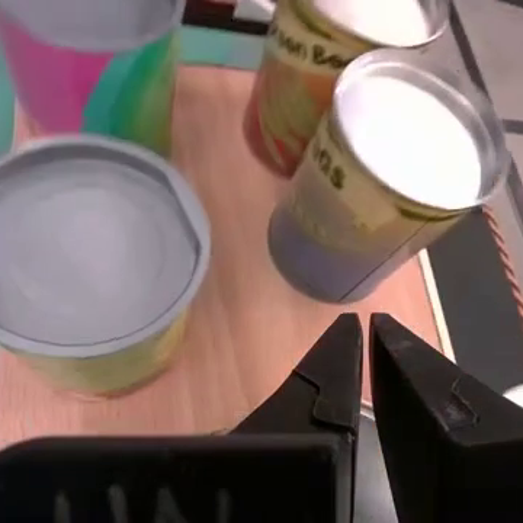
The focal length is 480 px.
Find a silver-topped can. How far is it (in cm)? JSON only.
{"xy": [74, 265], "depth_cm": 12.7}
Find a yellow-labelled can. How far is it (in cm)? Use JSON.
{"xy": [388, 173], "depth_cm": 15.1}
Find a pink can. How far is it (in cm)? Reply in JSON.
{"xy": [92, 60], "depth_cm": 15.1}
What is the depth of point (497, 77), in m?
2.055
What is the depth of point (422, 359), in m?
0.081
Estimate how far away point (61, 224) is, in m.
0.130
